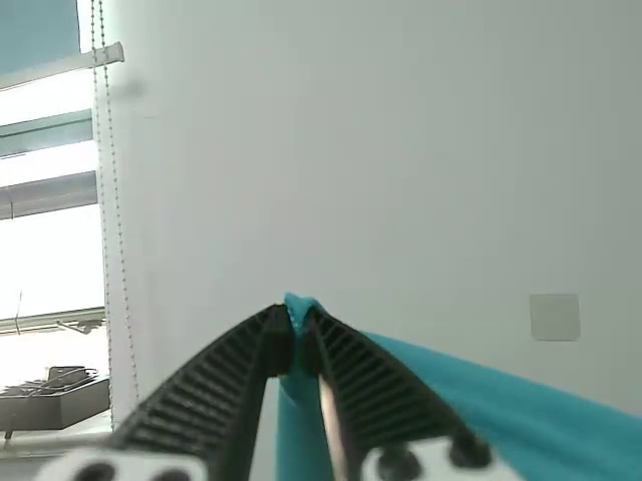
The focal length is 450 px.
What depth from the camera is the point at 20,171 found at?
955 mm

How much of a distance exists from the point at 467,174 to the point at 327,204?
0.637 feet

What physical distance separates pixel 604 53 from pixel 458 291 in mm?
365

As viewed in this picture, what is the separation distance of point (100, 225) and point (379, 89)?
0.454 meters

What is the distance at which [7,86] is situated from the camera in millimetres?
780

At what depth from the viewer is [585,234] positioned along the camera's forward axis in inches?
23.02

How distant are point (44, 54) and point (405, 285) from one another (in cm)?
91.6

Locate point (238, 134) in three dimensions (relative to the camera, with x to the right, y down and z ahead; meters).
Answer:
(-0.120, -0.159, 0.668)

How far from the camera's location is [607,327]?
573 millimetres

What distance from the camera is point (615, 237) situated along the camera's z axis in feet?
1.904

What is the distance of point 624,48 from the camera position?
0.590 meters

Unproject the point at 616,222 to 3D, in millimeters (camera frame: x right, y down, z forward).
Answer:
(380, -25, 582)

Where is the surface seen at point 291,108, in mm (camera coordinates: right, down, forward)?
(-41, -195, 658)

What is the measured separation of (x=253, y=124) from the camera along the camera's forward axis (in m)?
0.666

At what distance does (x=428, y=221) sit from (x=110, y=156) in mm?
482

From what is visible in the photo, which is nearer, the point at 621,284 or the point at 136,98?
the point at 621,284

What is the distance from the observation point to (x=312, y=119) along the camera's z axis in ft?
2.137

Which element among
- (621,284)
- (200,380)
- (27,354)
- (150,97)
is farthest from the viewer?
(27,354)

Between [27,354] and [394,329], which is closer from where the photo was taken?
[394,329]

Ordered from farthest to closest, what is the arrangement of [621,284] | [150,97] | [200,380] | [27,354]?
[27,354] → [150,97] → [621,284] → [200,380]

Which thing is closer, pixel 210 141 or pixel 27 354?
pixel 210 141

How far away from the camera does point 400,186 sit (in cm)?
62.3

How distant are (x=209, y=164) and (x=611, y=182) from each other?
0.546m
